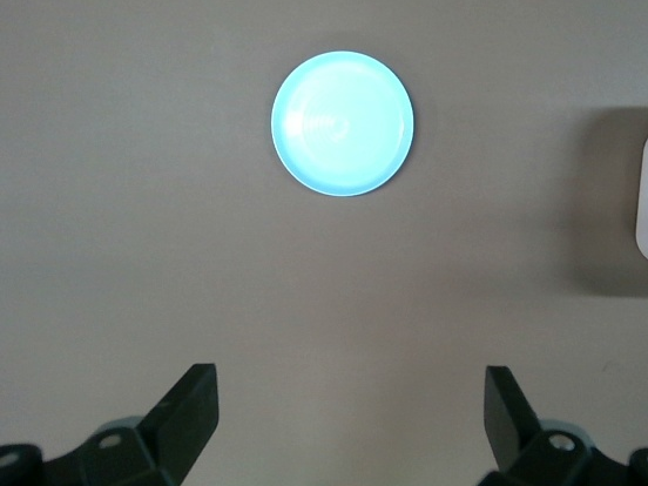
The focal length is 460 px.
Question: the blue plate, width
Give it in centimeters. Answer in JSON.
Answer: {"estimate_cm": 18.3}

